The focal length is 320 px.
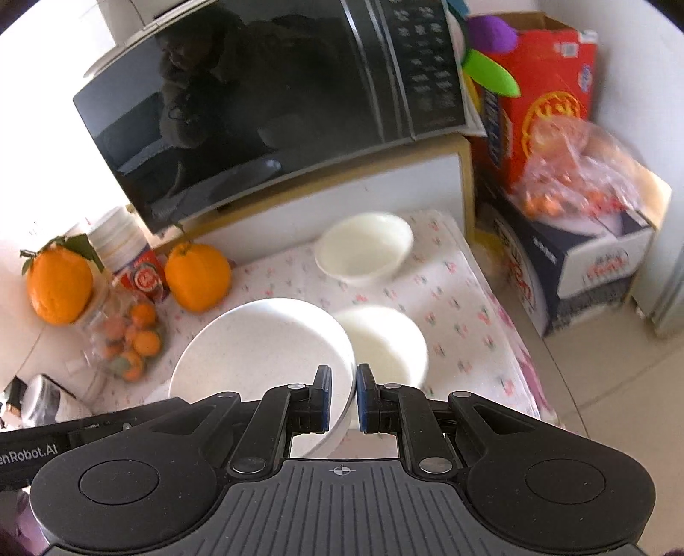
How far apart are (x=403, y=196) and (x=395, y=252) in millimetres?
115

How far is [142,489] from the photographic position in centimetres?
4.1

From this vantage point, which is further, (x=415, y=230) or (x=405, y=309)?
(x=415, y=230)

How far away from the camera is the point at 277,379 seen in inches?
6.80

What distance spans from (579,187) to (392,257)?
0.347 meters

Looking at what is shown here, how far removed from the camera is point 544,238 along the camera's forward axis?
444mm

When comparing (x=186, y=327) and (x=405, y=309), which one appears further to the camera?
(x=186, y=327)

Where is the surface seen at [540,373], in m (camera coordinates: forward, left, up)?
(0.520, -0.382, -0.151)

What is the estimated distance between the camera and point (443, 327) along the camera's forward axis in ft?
0.990

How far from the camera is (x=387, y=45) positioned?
0.841 feet

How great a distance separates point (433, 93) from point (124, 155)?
0.373m

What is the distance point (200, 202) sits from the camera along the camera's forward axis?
1.195ft

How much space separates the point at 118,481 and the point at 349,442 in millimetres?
237

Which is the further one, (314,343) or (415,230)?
(415,230)

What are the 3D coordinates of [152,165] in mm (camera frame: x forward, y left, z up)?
(317, 232, 158)

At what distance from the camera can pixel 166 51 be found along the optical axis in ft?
0.739

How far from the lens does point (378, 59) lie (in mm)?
268

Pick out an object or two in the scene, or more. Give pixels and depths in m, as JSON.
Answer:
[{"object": "white plate", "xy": [260, 355], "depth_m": 0.176}, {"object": "cherry-print cloth", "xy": [449, 291], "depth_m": 0.327}, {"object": "orange", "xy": [197, 276], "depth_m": 0.380}]
